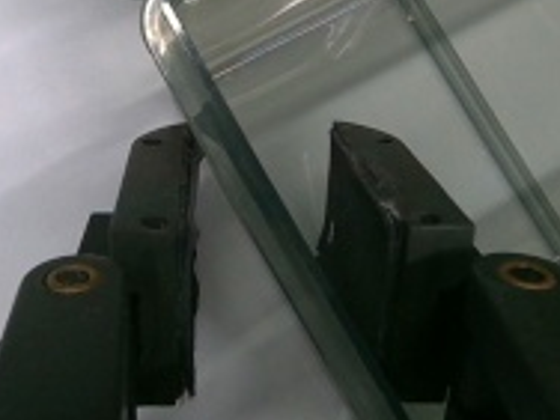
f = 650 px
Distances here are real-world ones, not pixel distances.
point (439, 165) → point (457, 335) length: 46 mm
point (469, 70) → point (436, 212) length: 54 mm
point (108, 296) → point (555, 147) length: 91 mm
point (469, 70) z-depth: 122 mm
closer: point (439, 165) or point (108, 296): Point (108, 296)
